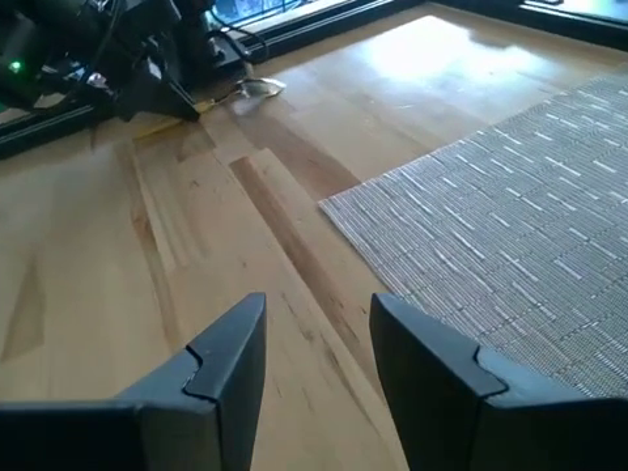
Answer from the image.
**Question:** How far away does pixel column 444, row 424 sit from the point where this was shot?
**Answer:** 7.0 centimetres, roughly.

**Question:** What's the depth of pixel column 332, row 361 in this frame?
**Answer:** Somewhere near 25.0 centimetres.

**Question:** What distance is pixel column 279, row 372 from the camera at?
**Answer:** 25.0 centimetres from the camera.

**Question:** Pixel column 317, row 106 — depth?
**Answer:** It's roughly 48.6 centimetres from the lens.

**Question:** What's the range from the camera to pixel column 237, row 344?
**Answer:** Pixel column 237, row 344 sits about 7.5 centimetres away.

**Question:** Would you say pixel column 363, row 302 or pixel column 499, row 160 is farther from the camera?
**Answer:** Pixel column 499, row 160 is further.

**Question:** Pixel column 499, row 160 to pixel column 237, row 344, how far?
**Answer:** Somewhere around 33.9 centimetres.

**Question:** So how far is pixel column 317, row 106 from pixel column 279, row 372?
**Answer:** Just about 32.8 centimetres.

